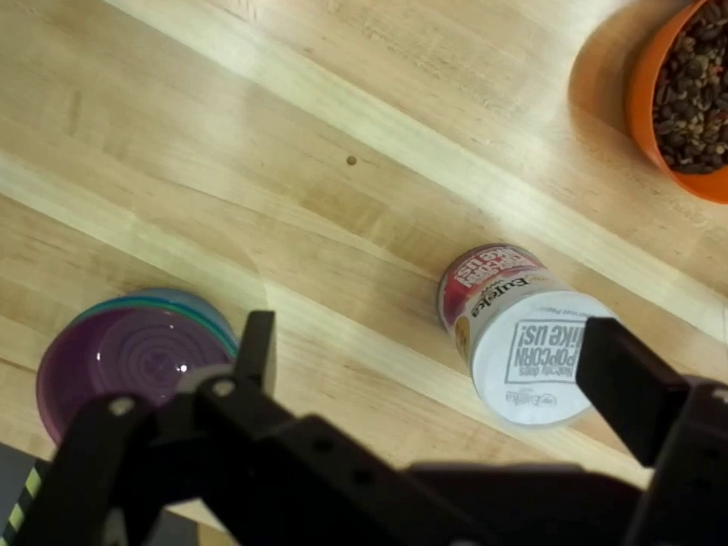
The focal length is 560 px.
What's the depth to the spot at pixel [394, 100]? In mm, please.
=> approx. 329 mm
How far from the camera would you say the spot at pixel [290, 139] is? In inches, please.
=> approx. 13.1 in
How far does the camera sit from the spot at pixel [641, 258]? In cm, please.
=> approx. 37.5 cm
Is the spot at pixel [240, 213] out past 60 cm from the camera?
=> no
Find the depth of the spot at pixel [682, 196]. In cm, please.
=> approx. 36.3 cm
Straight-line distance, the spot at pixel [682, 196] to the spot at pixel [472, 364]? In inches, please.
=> approx. 7.4 in
